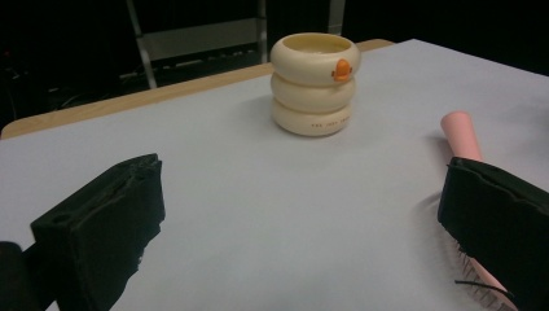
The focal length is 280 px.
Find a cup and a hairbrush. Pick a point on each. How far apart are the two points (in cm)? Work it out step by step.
Cup: pixel (313, 80), depth: about 29.1 cm
Hairbrush: pixel (461, 138), depth: about 28.9 cm
Offset in the image plane: about 16.4 cm
Depth offset = 29.1 - 28.9 = 0.2 cm
Straight-line distance = sqrt(offset in the image plane^2 + depth offset^2) = sqrt(16.4^2 + 0.2^2) = 16.4 cm
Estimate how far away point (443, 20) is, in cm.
99.7
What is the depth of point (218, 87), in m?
0.45
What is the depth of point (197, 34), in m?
1.67
